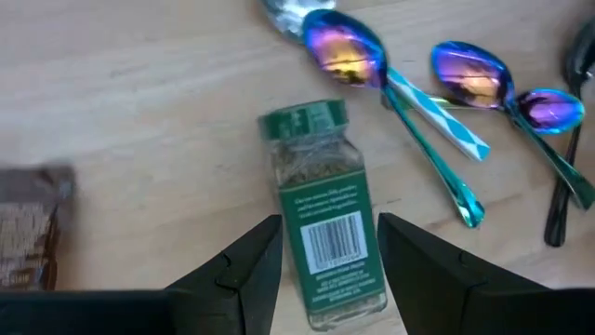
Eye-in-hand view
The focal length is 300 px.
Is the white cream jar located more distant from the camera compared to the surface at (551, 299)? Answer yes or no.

I don't see a white cream jar.

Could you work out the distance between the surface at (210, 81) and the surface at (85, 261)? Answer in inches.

~4.5 in

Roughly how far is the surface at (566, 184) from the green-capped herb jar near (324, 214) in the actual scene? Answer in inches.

Roughly 7.9 in.

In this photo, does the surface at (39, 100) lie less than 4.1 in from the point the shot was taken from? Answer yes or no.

no

